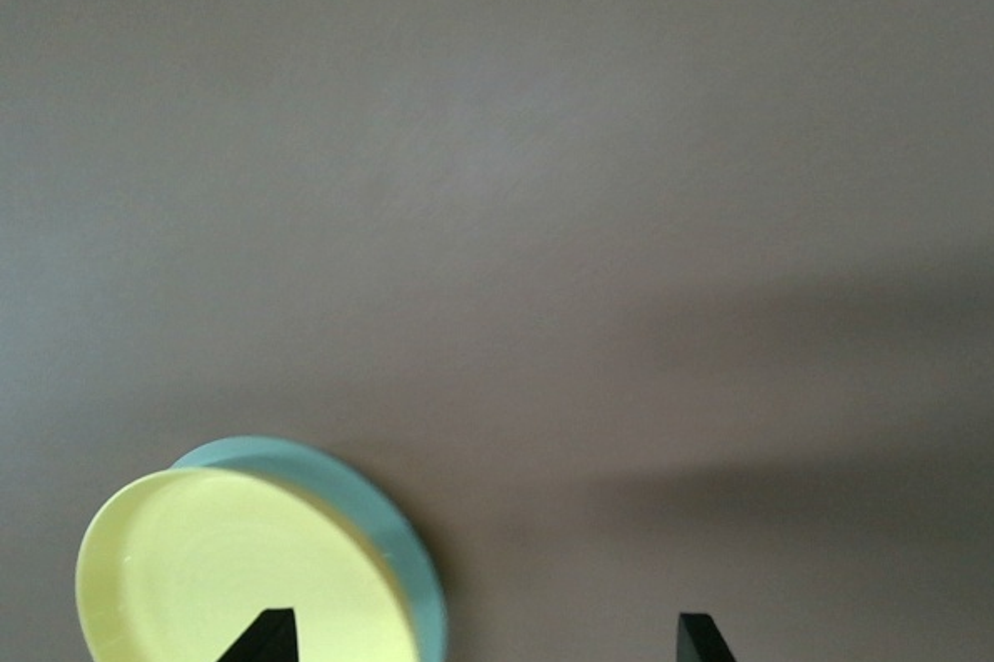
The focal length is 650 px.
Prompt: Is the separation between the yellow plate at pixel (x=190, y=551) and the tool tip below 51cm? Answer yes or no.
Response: yes

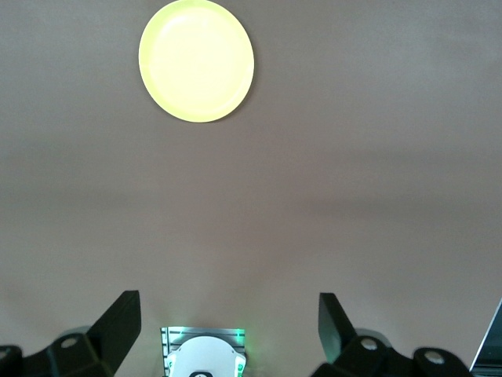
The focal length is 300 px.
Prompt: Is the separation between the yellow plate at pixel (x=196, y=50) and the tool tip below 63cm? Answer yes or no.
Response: yes

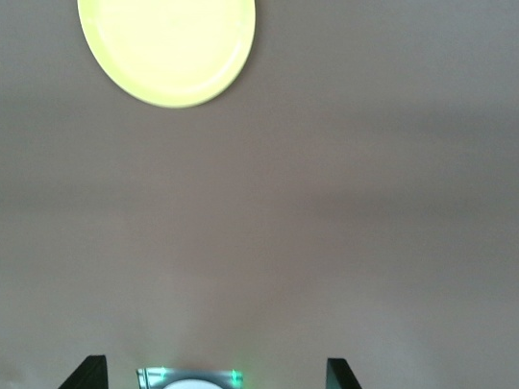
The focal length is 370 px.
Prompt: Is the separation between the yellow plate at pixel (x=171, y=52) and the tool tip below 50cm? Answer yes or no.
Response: yes

